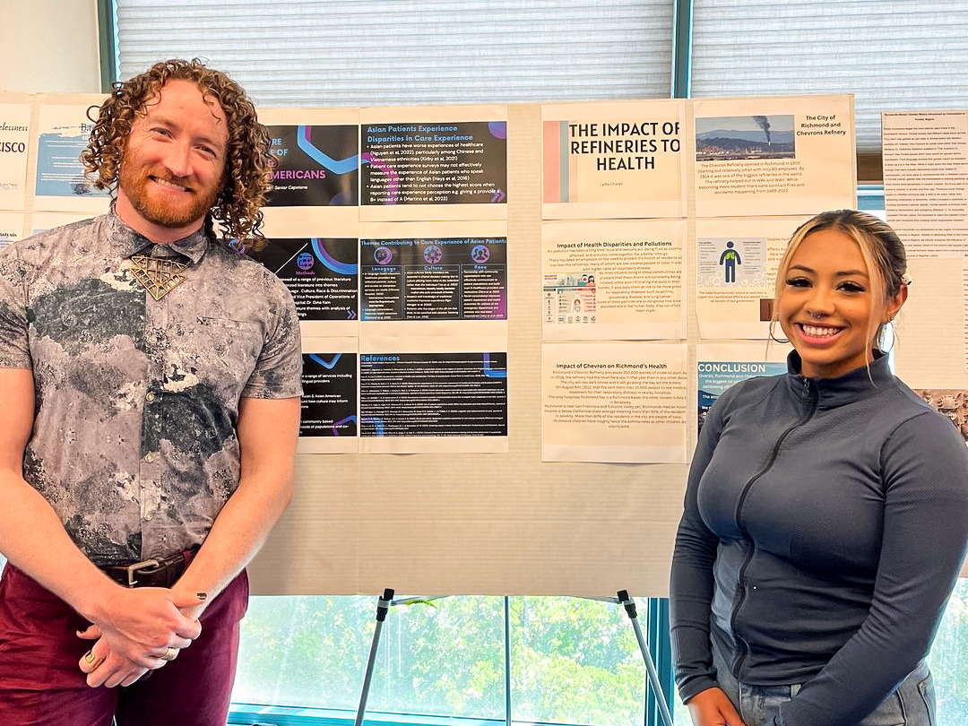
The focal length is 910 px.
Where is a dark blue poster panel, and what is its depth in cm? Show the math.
Position in the image: (434, 395)
Edges: (360, 395), (505, 395)
Size in pixels = 505 − 360 = 145 px
Real size ≈ 26.5 cm
Distance from the camera = focal length × real size / size in pixels = 910 × 26.5 / 145 = 166.3 cm
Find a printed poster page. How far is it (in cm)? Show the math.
Position in the image: (774, 155)
Edges: (695, 159), (854, 153)
Size in pixels = √((854 − 695)² + (159 − 153)²) = 159 px
Real size ≈ 28.6 cm
Distance from the camera = focal length × real size / size in pixels = 910 × 28.6 / 159 = 163.7 cm
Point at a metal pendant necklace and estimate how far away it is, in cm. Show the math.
Position in the image: (158, 274)
Edges: (132, 267), (186, 279)
Size in pixels = √((186 − 132)² + (279 − 267)²) = 55 px
Real size ≈ 8.3 cm
Distance from the camera = focal length × real size / size in pixels = 910 × 8.3 / 55 = 137.3 cm
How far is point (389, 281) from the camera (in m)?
1.676
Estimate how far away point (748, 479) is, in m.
1.227
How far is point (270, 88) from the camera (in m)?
2.156
